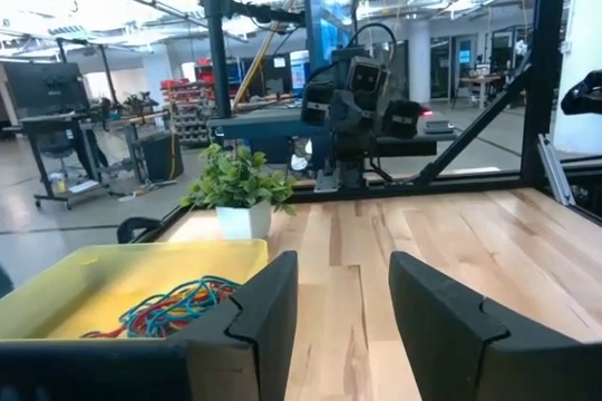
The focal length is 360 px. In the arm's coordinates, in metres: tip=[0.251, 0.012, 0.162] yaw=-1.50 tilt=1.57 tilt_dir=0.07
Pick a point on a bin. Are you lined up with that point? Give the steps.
Bin: pixel (120, 292)
Spot straight below the gripper: below the picture
Gap right in the picture ~ -0.243 m
Gap up in the picture ~ 0.253 m
Picture right, in the arm's axes = (cos(yaw), sin(yaw)) = (cos(-1.50), sin(-1.50)) = (0.071, -0.997)
Picture up, in the arm's axes = (-sin(yaw), cos(yaw)) = (0.997, 0.071)
Move = gap right * picture right + gap up * picture up = -0.243 * (0.071, -0.997) + 0.253 * (0.997, 0.071) = (0.235, 0.260) m
Goal = tip + move = (0.251, 0.012) + (0.235, 0.260) = (0.486, 0.272) m
Distance to move = sqrt(0.235**2 + 0.260**2) = 0.350 m
Lined up (within 0.02 m)? 0.350 >= 0.02, so no
